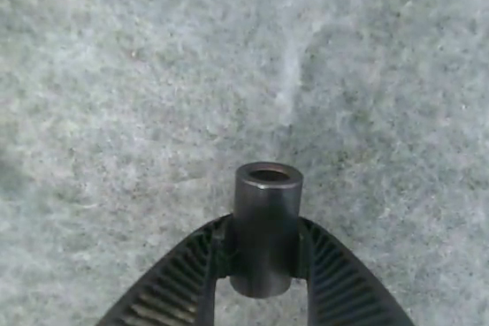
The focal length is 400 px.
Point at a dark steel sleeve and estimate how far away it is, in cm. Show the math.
Location: (268, 187)
Edges: (261, 297), (270, 162)
Size in the image = sqrt((270 - 261)^2 + (297 - 162)^2) = 135 px
True size ≈ 4.0 cm
Depth = focal length * true size / size in the image = 400 * 4.0 / 135 = 11.9 cm
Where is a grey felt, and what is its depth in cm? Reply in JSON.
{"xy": [400, 75], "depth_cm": 14.3}
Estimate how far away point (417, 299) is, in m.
0.149
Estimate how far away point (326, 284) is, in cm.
9.9
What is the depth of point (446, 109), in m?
0.145
